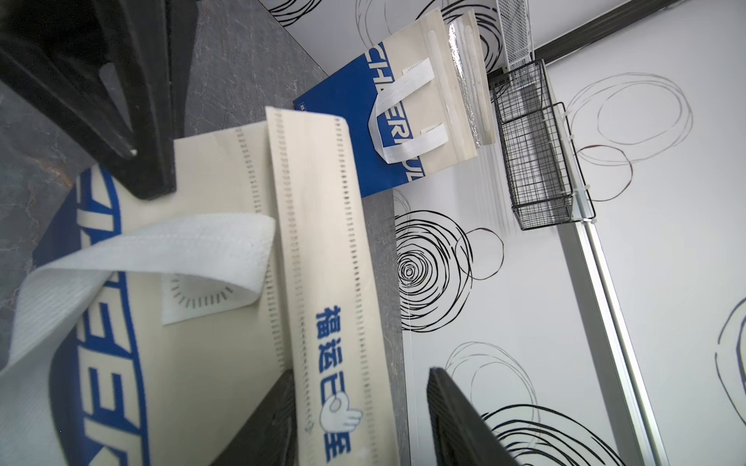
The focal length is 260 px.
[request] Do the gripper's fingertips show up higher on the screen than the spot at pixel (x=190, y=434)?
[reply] Yes
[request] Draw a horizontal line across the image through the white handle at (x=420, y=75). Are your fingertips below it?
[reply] Yes
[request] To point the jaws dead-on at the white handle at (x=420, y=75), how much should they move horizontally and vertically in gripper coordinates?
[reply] Right by 75 mm, then up by 109 mm
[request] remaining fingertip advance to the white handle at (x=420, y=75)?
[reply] 362 mm
